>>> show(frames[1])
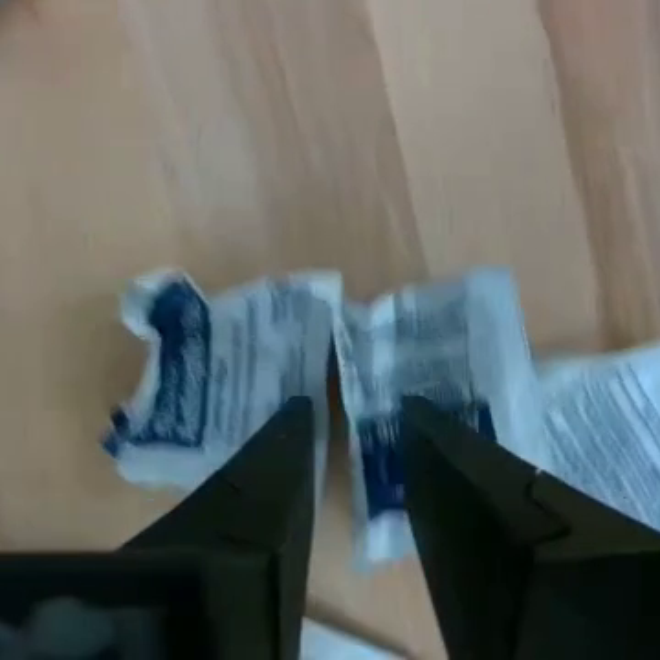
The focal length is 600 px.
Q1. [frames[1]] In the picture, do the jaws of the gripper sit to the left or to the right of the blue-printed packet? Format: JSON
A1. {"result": "left"}

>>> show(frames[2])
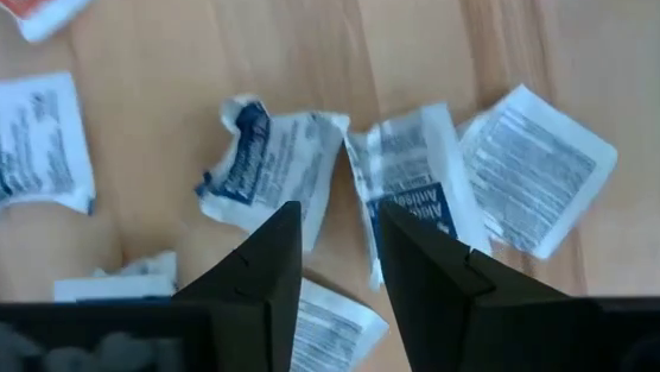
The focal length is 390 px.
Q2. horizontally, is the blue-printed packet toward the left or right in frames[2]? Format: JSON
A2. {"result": "left"}

